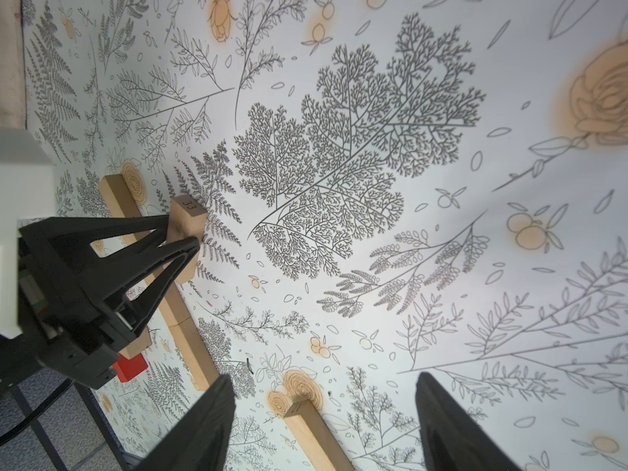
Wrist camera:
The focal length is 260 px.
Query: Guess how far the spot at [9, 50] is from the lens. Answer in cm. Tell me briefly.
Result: The z-distance from the camera to the spot at [9, 50] is 30cm.
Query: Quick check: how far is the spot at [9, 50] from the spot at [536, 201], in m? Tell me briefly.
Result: The distance from the spot at [9, 50] to the spot at [536, 201] is 0.50m.
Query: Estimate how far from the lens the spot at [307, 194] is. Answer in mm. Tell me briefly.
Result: Looking through the camera, the spot at [307, 194] is about 161mm away.
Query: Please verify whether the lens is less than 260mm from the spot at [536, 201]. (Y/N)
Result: Y
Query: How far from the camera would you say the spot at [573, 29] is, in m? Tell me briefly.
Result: The spot at [573, 29] appears at a camera distance of 0.09m.
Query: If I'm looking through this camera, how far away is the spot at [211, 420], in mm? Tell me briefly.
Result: The spot at [211, 420] appears at a camera distance of 77mm.
